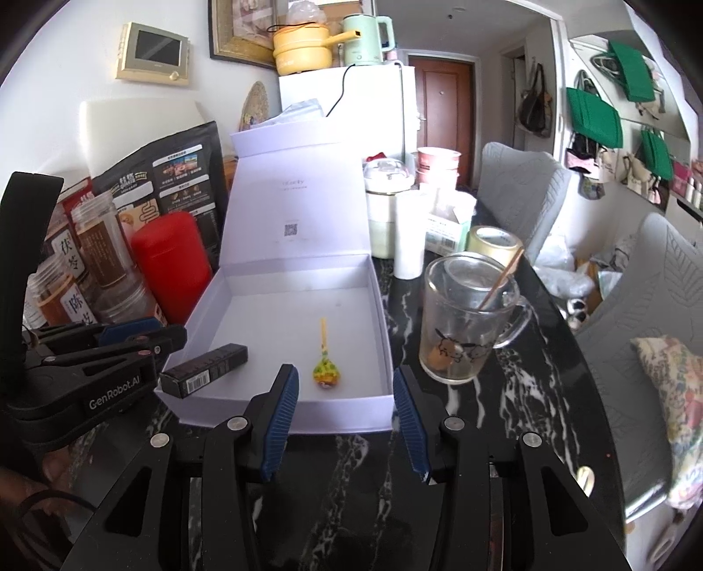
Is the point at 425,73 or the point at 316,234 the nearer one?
the point at 316,234

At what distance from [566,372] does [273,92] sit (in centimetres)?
129.3

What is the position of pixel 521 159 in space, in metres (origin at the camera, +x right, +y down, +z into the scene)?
(0.499, -0.398, 0.570)

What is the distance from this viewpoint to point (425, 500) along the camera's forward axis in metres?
0.169

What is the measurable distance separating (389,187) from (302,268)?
0.179 meters

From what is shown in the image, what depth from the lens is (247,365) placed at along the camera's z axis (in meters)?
0.294

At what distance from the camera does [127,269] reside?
240 mm

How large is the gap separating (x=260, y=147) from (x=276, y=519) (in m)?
0.525

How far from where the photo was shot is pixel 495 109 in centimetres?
218.0

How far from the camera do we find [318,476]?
19.5 centimetres

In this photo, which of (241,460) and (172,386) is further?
(172,386)

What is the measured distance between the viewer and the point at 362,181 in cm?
39.3

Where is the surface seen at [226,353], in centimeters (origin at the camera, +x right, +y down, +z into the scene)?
(-12.6, 5.7, 26.4)

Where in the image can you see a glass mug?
(465, 316)

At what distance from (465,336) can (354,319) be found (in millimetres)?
165

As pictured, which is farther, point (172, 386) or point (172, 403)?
point (172, 403)

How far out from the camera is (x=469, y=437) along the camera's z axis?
6.8 centimetres

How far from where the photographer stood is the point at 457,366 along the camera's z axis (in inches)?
9.23
